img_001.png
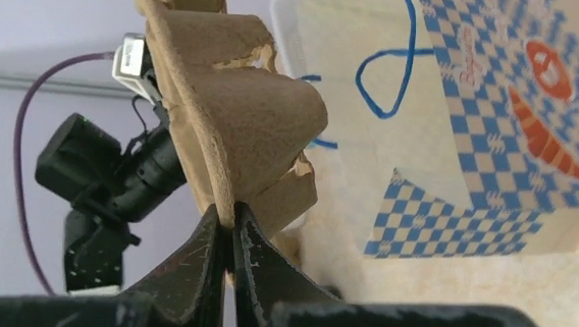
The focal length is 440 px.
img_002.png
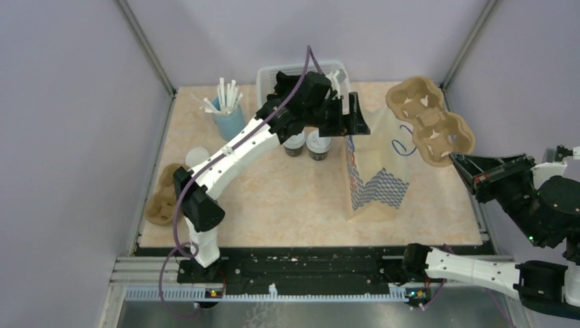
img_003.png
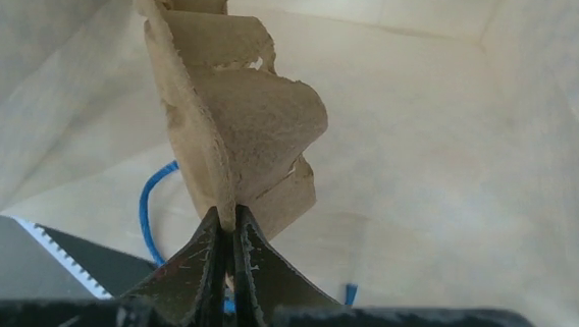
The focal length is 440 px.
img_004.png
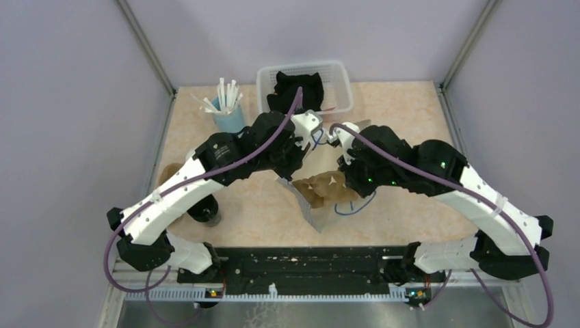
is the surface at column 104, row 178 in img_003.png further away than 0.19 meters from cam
yes
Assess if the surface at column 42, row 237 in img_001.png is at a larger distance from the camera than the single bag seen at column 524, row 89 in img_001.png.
yes
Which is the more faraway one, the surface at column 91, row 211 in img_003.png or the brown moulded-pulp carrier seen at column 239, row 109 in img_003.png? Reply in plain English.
From the camera's viewpoint, the farther of the surface at column 91, row 211 in img_003.png and the brown moulded-pulp carrier seen at column 239, row 109 in img_003.png is the surface at column 91, row 211 in img_003.png.
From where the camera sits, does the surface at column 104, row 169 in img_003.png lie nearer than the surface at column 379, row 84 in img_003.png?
yes
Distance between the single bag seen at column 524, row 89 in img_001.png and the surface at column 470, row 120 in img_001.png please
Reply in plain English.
From the single bag seen at column 524, row 89 in img_001.png to the surface at column 470, row 120 in img_001.png it is 0.070 meters.
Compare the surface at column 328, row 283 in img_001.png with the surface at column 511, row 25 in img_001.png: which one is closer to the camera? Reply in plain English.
Of the surface at column 328, row 283 in img_001.png and the surface at column 511, row 25 in img_001.png, nearest the camera position is the surface at column 511, row 25 in img_001.png.
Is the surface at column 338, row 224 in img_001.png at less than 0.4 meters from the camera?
no
